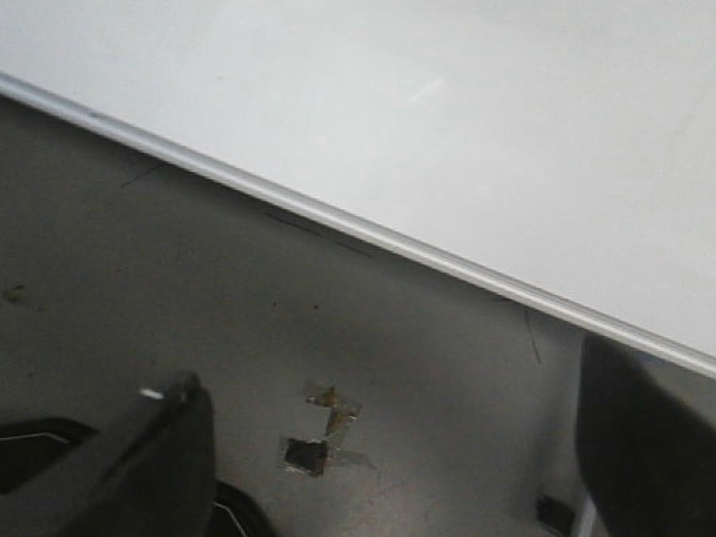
3D distance between the point at (311, 416) and the point at (495, 492) ... 12.4in.
farther target (the point at (679, 159), the point at (311, 416)) ... The point at (311, 416).
closer to viewer the point at (109, 479) vs the point at (128, 209) ... The point at (109, 479).
distance camera to the point at (208, 449) ... 4.5in.
dist the point at (109, 479) to the point at (576, 219) ... 14.7in.
